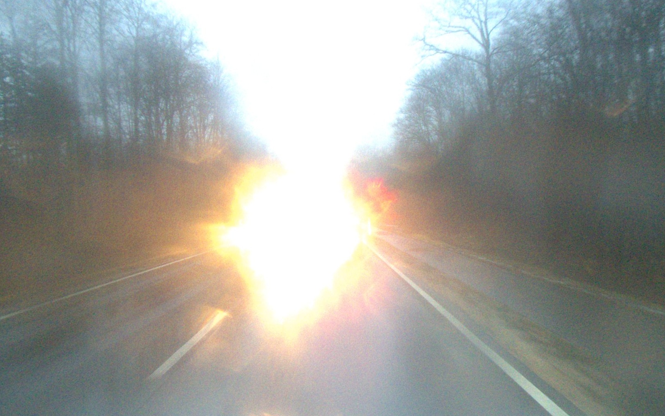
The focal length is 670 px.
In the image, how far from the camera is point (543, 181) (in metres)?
27.8

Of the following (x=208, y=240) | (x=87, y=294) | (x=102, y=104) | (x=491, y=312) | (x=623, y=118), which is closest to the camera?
(x=491, y=312)

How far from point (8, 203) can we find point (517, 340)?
19032 millimetres

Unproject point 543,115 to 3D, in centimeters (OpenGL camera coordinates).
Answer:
(919, 383, -2878)

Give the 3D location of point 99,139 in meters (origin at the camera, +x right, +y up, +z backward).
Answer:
(-14.44, 4.05, -41.65)

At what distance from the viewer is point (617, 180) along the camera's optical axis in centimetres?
2506

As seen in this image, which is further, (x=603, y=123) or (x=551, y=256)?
(x=551, y=256)

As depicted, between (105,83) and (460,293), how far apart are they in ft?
113

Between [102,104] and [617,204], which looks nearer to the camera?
[617,204]

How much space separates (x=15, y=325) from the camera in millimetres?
10463

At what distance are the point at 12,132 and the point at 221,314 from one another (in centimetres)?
1759

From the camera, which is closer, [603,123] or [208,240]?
[603,123]

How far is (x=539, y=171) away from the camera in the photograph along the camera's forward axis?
2784cm

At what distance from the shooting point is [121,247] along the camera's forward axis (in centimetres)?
4164

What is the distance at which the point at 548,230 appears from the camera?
27.3 metres

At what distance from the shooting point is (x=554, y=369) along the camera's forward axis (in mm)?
6794

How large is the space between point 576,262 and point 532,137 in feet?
35.8

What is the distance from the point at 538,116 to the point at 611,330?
68.2ft

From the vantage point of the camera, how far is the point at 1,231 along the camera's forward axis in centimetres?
2151

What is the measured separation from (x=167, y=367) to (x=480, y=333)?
384 cm

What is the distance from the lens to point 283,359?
690 centimetres

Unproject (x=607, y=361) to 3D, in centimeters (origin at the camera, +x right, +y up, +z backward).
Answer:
(306, -162, -735)

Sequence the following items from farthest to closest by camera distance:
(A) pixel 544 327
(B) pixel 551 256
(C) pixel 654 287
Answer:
(B) pixel 551 256 → (C) pixel 654 287 → (A) pixel 544 327
